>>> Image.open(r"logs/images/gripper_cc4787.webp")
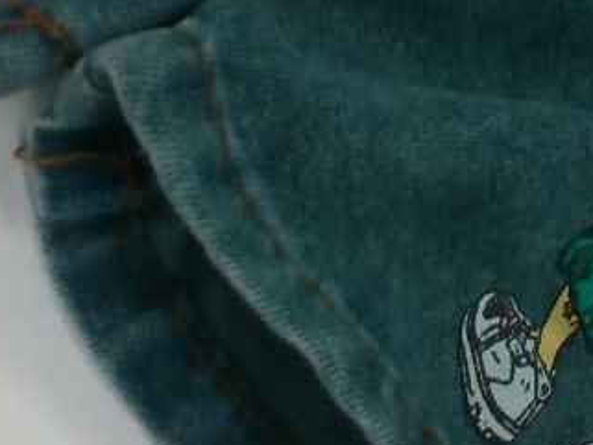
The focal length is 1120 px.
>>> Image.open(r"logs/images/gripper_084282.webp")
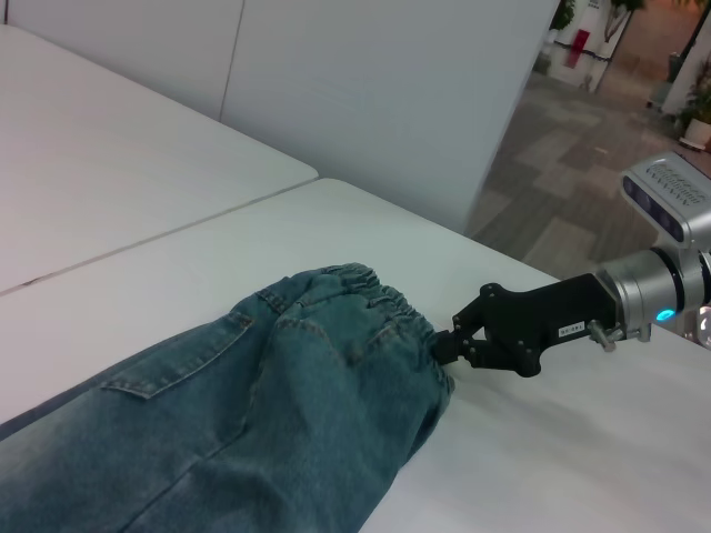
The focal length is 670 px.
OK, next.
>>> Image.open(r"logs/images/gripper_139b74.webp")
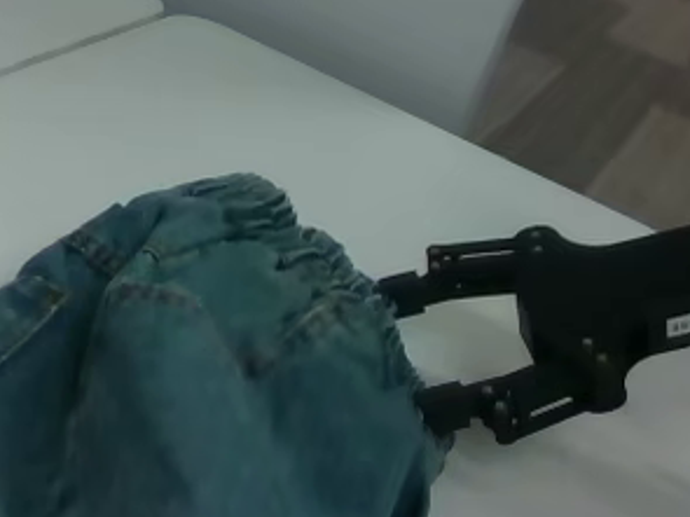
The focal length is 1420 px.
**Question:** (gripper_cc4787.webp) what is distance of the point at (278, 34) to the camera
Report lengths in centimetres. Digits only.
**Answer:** 19.0

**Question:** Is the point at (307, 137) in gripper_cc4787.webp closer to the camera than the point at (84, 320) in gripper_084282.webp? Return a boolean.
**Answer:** true

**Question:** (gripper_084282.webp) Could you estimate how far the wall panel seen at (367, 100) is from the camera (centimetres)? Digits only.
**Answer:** 90.8

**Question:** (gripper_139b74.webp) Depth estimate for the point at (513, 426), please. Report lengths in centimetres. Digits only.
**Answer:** 53.8

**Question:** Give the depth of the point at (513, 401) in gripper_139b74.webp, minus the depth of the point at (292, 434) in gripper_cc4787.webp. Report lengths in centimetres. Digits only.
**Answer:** 34.9

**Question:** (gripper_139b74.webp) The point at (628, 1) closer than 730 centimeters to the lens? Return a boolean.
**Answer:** true

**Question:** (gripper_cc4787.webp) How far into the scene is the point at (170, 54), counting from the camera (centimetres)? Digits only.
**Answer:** 17.7

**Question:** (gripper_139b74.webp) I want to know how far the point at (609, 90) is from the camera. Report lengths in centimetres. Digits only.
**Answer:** 306.9

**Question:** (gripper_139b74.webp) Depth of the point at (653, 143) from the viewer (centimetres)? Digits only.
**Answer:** 286.7

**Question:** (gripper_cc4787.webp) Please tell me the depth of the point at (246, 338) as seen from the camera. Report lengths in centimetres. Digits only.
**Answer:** 18.6

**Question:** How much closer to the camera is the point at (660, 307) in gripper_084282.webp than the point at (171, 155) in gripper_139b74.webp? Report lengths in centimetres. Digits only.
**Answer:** 21.8

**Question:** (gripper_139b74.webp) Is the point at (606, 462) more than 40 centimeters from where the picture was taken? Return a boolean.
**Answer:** true

